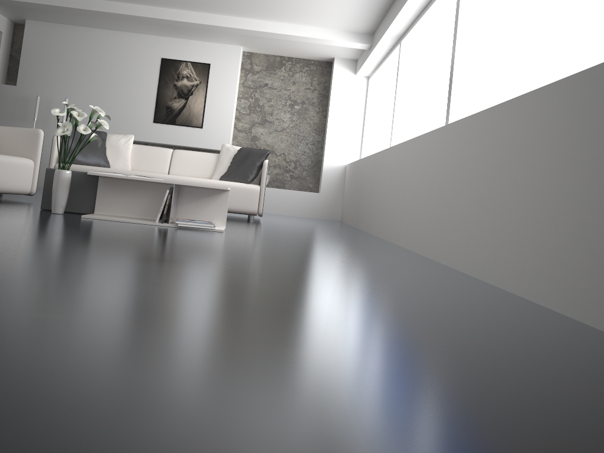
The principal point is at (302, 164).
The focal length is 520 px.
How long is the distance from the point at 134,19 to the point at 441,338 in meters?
6.45

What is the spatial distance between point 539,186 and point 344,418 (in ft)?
5.34

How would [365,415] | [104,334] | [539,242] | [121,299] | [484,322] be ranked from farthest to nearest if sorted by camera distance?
[539,242] > [484,322] > [121,299] > [104,334] > [365,415]

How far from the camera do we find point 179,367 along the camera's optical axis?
88 centimetres

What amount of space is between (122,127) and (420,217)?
5510 millimetres

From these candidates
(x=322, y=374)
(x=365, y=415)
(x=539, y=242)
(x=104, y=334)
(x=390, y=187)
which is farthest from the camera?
(x=390, y=187)

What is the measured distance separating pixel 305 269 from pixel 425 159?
181 cm

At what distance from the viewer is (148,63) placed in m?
7.90

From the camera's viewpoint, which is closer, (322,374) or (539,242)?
(322,374)

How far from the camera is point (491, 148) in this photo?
102 inches

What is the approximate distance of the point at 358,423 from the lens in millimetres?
734

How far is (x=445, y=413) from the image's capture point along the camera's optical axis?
0.81 m

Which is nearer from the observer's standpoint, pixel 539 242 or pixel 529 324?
pixel 529 324

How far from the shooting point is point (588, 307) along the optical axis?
5.51 feet

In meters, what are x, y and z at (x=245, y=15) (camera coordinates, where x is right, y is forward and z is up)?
(-0.72, 6.57, 1.88)

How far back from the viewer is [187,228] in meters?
3.63

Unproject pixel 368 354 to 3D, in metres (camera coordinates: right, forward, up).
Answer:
(0.14, 1.08, -0.40)

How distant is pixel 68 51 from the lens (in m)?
7.84

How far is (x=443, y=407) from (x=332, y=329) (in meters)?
0.45

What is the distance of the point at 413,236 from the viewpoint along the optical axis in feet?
12.5

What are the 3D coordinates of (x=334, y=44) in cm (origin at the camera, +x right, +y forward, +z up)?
(43, 689, 159)

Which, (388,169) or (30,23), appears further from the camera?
(30,23)

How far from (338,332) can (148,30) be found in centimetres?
727
